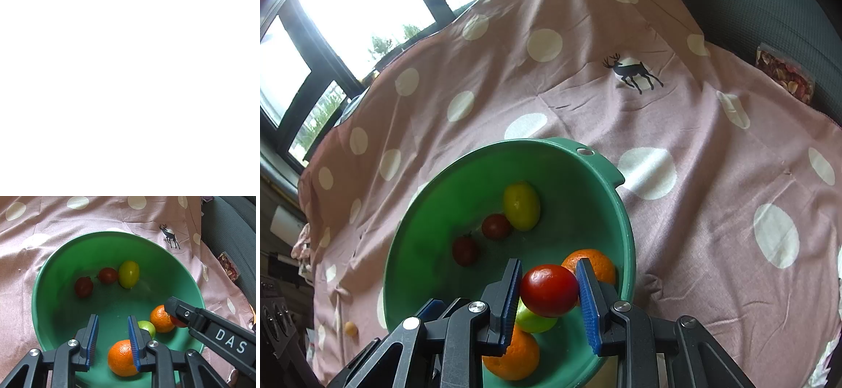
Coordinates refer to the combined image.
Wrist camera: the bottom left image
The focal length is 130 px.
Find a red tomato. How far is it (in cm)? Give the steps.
Position in the image: (108, 274)
Endpoints: (97, 276), (118, 276)
Apparent size = 118 - 97 = 21 px
Real size ≈ 3.3 cm
Depth = focal length × real size / apparent size = 130 × 3.3 / 21 = 20.4 cm
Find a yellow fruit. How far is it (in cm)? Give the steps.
Position in the image: (128, 273)
Endpoints: (128, 260), (128, 289)
Apparent size = 289 - 260 = 29 px
Real size ≈ 4.7 cm
Depth = focal length × real size / apparent size = 130 × 4.7 / 29 = 21.1 cm
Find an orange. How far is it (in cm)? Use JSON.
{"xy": [121, 357], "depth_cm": 12.3}
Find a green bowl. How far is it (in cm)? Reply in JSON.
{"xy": [36, 300], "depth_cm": 9.4}
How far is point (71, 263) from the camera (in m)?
0.169
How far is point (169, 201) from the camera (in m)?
0.366
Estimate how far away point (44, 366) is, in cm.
6.2
